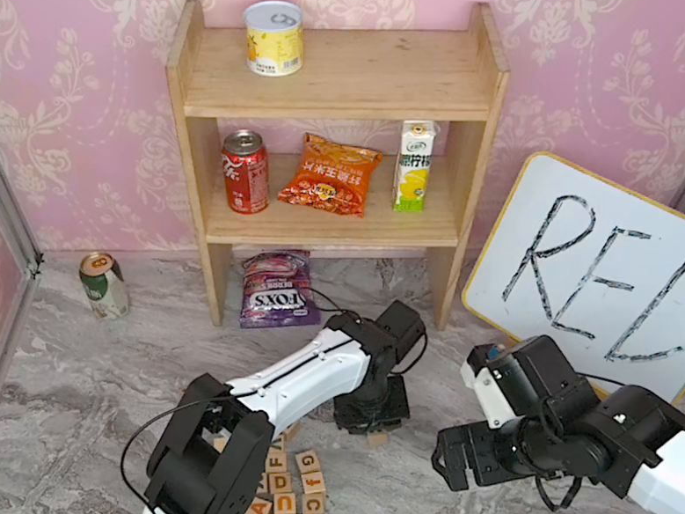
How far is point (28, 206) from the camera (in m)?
1.184
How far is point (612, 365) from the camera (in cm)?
96.4
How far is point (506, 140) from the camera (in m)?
1.070
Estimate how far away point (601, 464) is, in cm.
52.4
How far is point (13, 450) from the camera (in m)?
0.985
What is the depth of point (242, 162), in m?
0.909
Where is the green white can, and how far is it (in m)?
(104, 282), 1.063 m
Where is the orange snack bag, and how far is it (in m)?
(333, 176), 0.986 m
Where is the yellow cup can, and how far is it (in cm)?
(273, 28), 80.2 cm
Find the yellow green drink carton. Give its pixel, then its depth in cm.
(418, 140), 89.6 cm
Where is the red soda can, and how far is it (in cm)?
(245, 157), 91.1 cm
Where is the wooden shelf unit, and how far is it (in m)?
(457, 77), 0.842 m
